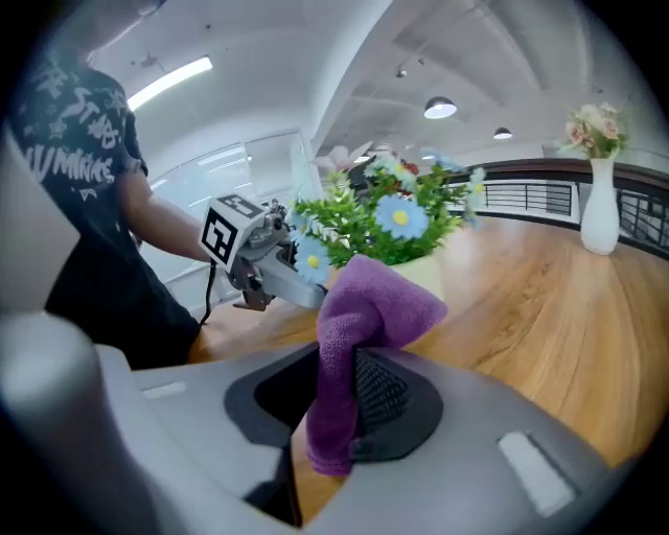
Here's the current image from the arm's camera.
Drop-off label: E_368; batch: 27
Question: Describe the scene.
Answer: A gripper holds a purple cloth over a wooden table, next to a pot of blue flowers and green leaves. A person in a dark printed T-shirt stands on the left near a second gripper with a black and white marker. A white vase of flowers stands on the right, in a bright room with hanging lamps.

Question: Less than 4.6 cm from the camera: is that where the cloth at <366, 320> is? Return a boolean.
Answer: false

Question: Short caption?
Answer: Gripper holding a purple cloth

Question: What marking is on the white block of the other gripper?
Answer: It has a black and white square marker pattern, like a fiducial tag.

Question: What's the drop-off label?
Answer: The drop-off label is E_368.

